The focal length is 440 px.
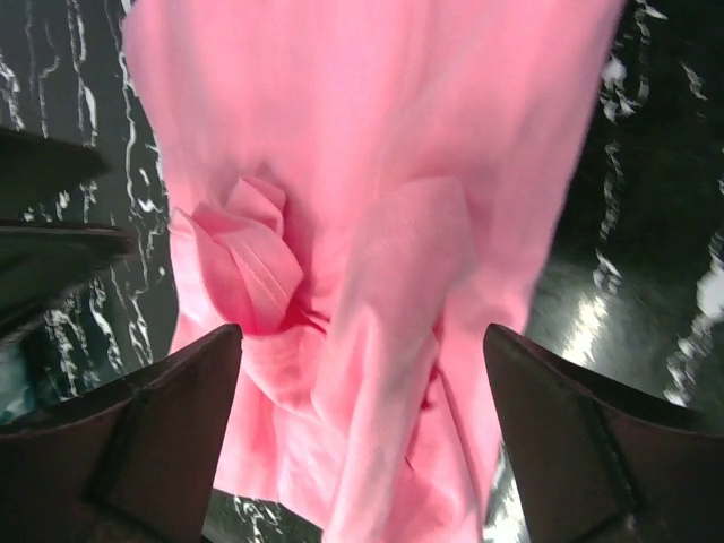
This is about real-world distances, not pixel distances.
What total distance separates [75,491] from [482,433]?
178 mm

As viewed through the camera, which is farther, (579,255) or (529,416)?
(579,255)

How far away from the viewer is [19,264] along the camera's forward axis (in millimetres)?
158

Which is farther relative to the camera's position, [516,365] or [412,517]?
[412,517]

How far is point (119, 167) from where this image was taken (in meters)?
0.31

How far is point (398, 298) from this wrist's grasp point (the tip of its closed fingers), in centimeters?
2.9

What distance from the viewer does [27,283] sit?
163 mm

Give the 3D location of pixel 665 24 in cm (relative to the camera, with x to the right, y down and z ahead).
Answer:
(9.6, -8.1, 14.0)

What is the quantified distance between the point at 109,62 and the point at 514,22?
0.829 ft

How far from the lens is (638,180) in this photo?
157 millimetres

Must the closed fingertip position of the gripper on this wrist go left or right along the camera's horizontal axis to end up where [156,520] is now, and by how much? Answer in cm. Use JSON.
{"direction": "left", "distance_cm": 4.1}

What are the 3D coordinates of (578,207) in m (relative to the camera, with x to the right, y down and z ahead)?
(0.082, -0.027, 0.170)

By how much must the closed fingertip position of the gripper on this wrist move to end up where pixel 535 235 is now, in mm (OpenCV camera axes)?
(68, -35, 25)

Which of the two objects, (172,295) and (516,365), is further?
(172,295)

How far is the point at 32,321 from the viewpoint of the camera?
170 mm

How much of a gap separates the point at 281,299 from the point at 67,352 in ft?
1.19

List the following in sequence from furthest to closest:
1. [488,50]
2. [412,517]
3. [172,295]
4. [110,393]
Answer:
[172,295] → [412,517] → [488,50] → [110,393]

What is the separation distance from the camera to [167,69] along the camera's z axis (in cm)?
24.4

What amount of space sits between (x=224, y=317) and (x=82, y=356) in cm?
32.8

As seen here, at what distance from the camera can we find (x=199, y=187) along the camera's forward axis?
260 mm

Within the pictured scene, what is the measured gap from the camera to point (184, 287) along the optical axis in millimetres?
239

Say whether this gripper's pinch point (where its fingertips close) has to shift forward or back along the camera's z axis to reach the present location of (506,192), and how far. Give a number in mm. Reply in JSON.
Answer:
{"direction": "forward", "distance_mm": 25}

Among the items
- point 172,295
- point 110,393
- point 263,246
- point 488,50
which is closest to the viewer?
point 110,393

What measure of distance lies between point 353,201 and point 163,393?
0.14m

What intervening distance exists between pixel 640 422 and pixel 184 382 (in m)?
0.09

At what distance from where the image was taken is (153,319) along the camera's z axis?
348mm

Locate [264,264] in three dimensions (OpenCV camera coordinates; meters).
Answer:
(-0.048, -0.006, 0.210)
